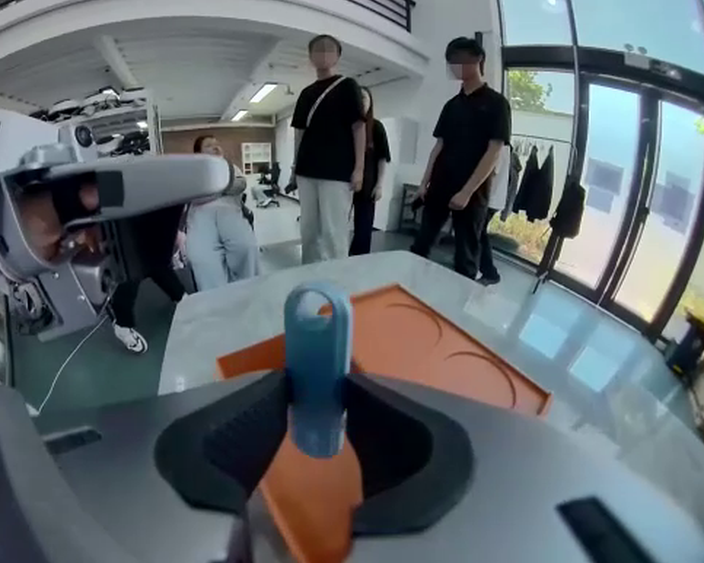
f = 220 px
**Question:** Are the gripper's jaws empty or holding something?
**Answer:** They are holding a blue object.

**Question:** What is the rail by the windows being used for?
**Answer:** hanging clothes

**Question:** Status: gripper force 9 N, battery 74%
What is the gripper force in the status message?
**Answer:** 9 N

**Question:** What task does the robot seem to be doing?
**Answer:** moving a blue object over an orange tray

**Question:** From the camera's point of view, which is nearer: the spot at column 442, row 350 or the spot at column 147, row 102?
**Answer:** The spot at column 442, row 350.

